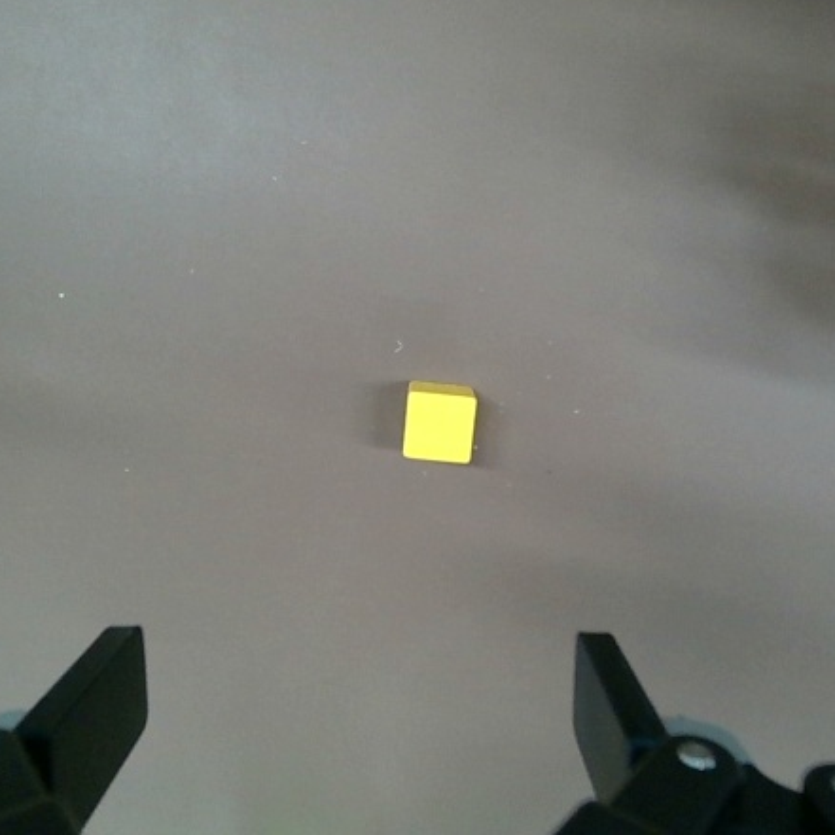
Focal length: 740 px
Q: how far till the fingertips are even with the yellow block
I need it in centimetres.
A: roughly 36.8 centimeters
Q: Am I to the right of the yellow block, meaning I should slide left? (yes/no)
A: no
